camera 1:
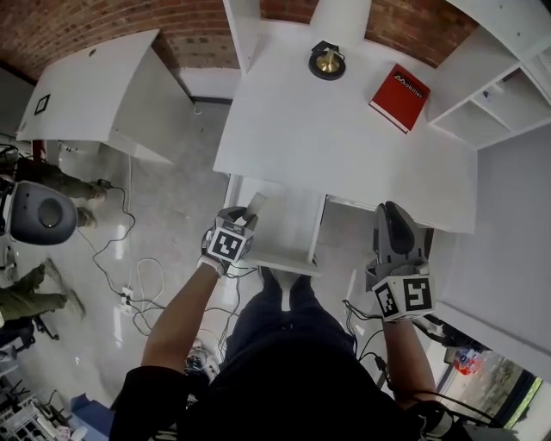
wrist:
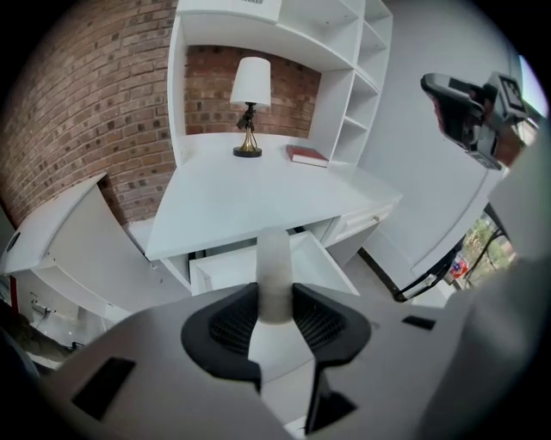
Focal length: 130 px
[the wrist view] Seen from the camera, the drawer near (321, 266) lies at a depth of 353 millimeters.
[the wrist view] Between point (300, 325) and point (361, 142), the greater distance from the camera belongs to point (361, 142).
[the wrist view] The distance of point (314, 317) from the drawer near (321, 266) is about 302 millimeters.
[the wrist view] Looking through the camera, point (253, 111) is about 419 millimeters away.
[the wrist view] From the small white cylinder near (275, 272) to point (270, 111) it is 849 millimeters.
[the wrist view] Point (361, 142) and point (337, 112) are 302 millimeters apart.
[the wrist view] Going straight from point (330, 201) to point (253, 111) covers 453 millimeters.
